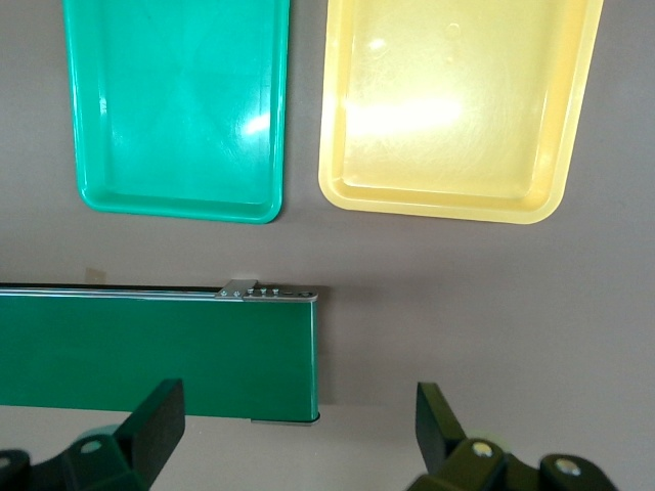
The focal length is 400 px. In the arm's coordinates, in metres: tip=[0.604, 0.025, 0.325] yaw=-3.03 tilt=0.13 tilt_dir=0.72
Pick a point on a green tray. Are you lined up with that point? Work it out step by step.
Green tray: pixel (178, 81)
Spot straight below the gripper: (347, 245)
Offset right in the picture ≈ -0.196 m
Offset up in the picture ≈ 0.195 m
Picture right, in the arm's axes = (cos(yaw), sin(yaw)) = (cos(-3.03), sin(-3.03)) = (-0.994, -0.111)
Picture up, in the arm's axes = (-sin(yaw), cos(yaw)) = (0.111, -0.994)
Move = offset right × picture right + offset up × picture up = -0.196 × (-0.994, -0.111) + 0.195 × (0.111, -0.994) = (0.216, -0.172) m
Target = tip + move = (0.604, 0.025) + (0.216, -0.172) = (0.820, -0.147) m
Length of the move = √(0.216² + (-0.172)²) = 0.276 m
Lined up (within 0.02 m)? 0.276 ≥ 0.02, so no
